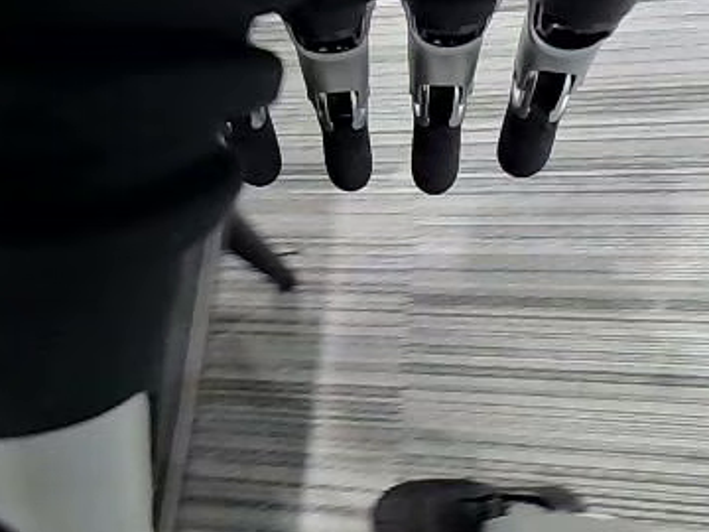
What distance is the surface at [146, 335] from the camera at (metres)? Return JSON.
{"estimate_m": 0.073}

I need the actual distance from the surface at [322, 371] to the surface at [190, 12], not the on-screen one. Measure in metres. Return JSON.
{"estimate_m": 0.549}

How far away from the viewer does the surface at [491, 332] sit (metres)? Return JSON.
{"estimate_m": 0.568}

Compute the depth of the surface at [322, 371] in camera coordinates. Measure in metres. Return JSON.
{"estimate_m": 0.595}

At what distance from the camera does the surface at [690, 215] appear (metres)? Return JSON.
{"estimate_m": 0.559}

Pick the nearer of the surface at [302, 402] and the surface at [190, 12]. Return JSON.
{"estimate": "surface at [190, 12]"}

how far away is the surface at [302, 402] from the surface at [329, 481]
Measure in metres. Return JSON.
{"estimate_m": 0.078}

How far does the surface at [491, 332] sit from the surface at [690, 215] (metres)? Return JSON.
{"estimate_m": 0.206}

